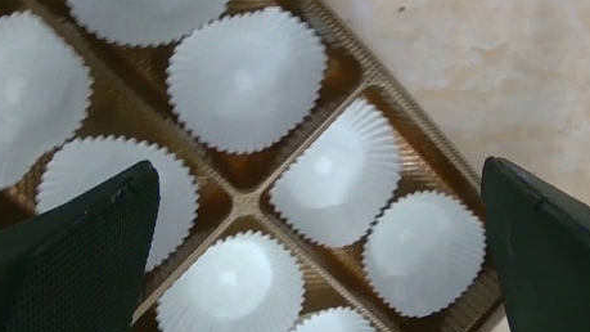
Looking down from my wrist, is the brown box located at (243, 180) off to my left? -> yes
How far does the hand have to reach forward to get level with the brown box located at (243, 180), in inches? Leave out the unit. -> 3.0
